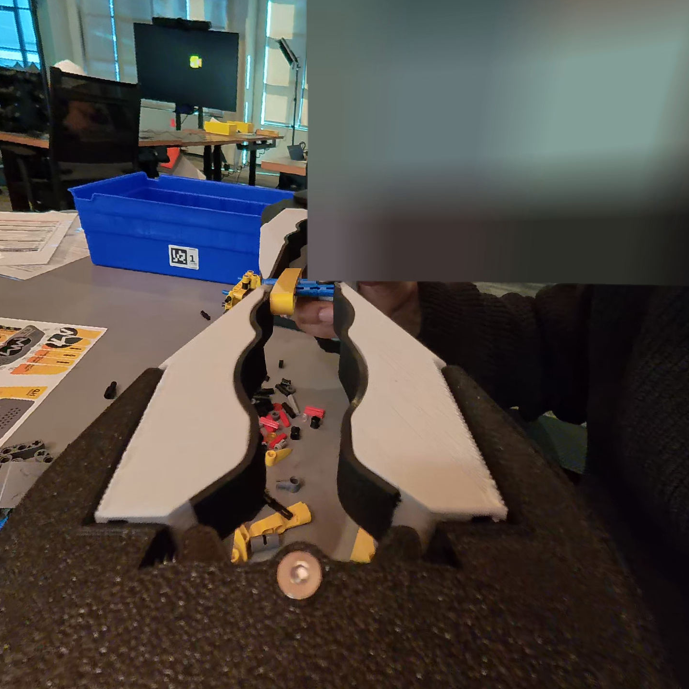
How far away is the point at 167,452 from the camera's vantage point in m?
0.071

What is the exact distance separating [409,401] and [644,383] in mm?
207

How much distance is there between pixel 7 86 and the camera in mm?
1802

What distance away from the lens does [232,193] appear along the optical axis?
64.5cm

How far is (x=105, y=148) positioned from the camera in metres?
1.794

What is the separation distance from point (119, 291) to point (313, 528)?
0.383 m

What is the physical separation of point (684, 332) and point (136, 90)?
2.376 meters

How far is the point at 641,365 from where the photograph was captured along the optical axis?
0.238 meters

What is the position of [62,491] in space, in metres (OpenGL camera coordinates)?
(-0.048, -0.025, -0.062)

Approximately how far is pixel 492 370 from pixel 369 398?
295 mm

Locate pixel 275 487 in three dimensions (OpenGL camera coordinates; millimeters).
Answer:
(-48, -94, -258)

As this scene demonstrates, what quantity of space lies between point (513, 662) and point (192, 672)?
3.6 centimetres

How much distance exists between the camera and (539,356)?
0.358 meters

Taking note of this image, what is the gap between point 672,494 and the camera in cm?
20.9

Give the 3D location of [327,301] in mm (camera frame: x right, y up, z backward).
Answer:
(-14, 30, -266)

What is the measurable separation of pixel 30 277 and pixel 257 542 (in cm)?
45.6

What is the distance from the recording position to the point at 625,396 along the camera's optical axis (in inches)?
9.74

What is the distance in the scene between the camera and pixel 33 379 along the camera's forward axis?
0.966ft
